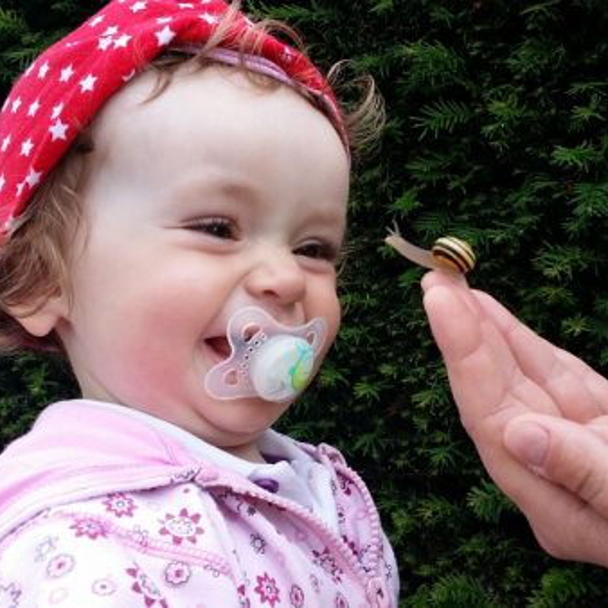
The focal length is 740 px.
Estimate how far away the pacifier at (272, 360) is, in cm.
28.5
